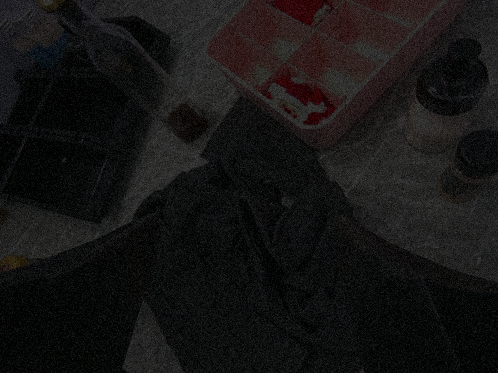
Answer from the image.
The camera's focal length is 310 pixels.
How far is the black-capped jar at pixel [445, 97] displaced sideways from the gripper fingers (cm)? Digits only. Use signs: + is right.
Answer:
18.1
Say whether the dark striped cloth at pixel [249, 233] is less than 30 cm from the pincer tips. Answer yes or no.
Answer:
yes
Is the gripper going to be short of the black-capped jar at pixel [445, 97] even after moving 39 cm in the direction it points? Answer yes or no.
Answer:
no
